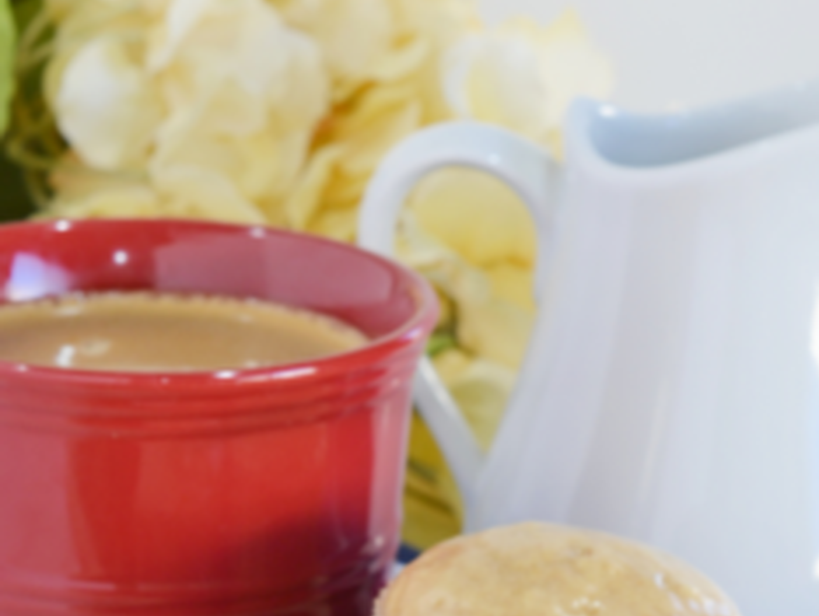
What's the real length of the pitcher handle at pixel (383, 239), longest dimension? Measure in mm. 91 mm
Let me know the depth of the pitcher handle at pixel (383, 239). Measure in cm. 65 cm
